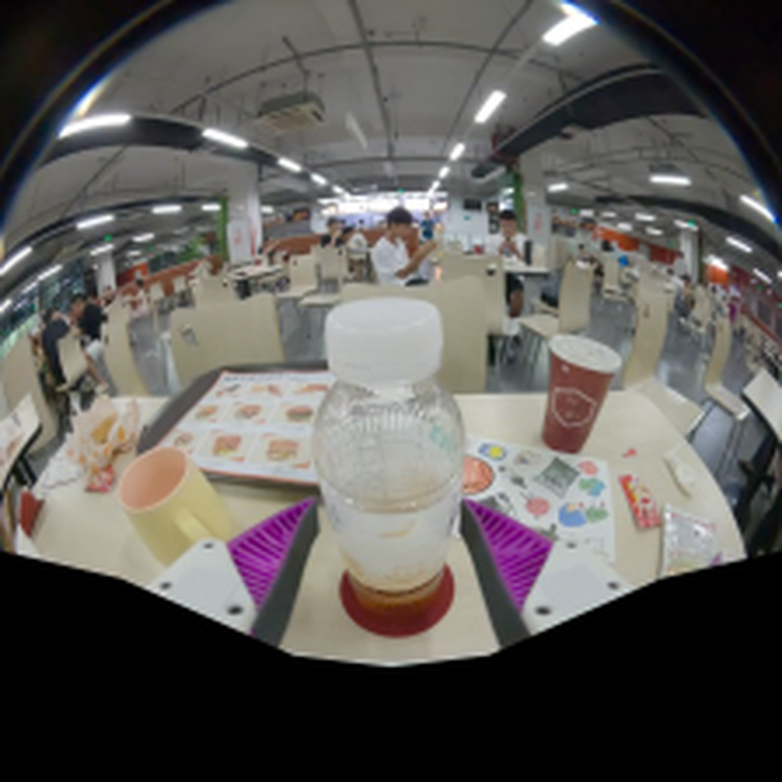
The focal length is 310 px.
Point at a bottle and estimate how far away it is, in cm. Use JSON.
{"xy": [389, 441], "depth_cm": 10.3}
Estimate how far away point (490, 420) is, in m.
0.393
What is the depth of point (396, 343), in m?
0.093
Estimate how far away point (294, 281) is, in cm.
334.0
